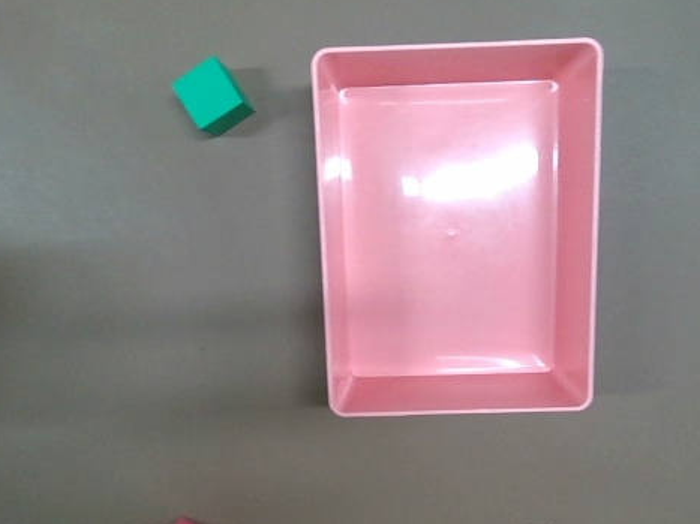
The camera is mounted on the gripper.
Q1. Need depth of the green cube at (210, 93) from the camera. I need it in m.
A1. It's roughly 0.532 m from the lens.

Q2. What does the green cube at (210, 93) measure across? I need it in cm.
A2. About 5.1 cm, judging by the image.

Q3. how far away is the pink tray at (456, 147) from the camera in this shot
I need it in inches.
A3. Depth: 22.9 in.

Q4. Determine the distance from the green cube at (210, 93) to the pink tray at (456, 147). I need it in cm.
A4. Looks like 24.0 cm.

